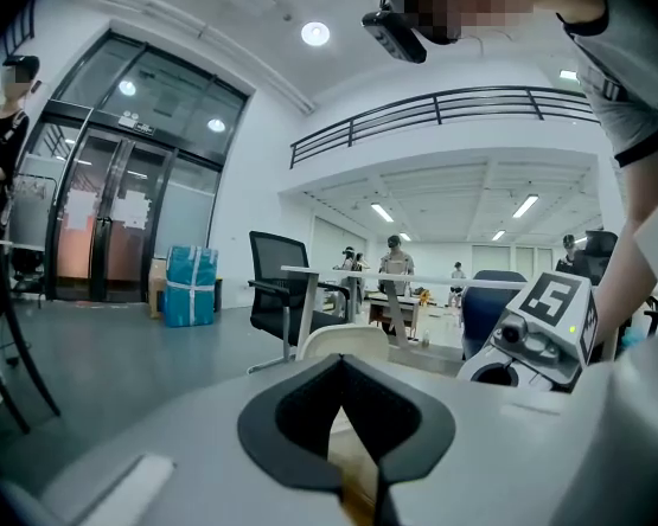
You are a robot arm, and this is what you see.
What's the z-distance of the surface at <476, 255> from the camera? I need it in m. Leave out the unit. 4.53
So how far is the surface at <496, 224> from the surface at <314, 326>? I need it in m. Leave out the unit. 5.60
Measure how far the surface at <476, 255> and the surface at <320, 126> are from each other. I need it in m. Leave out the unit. 5.55
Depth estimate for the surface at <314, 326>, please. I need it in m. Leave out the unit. 0.94
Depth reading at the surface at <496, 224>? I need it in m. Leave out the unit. 3.73
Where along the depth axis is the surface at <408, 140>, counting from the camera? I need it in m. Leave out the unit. 2.03
